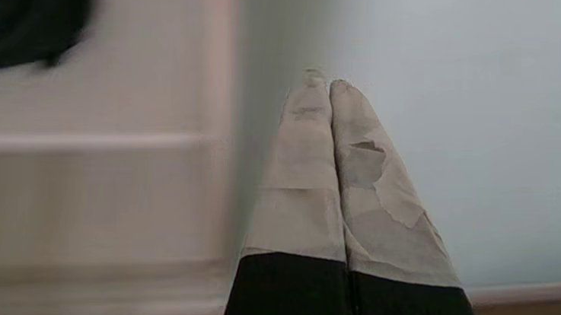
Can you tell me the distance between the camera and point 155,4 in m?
0.780

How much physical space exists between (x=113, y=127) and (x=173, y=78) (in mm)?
112

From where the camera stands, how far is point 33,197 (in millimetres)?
1066

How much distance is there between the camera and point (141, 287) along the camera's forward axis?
0.998 metres

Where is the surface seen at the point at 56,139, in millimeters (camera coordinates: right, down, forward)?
(-284, -23, 618)

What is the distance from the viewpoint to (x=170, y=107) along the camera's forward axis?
0.665m

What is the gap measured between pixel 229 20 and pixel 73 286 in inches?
24.19

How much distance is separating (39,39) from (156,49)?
6.45 inches

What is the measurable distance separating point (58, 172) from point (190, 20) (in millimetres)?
555

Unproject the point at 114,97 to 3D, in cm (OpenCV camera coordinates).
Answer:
(-22.7, -8.4, 66.6)

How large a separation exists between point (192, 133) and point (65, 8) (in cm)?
22.7

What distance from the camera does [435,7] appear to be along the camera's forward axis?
63.7cm

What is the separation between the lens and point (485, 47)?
2.221 ft

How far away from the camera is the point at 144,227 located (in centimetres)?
106.3

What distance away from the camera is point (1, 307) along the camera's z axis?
0.947m

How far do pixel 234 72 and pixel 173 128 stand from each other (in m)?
0.130

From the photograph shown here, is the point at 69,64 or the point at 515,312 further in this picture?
the point at 515,312

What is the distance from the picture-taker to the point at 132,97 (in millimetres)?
669

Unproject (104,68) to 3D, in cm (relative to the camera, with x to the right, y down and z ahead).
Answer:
(-25.2, -12.8, 69.2)
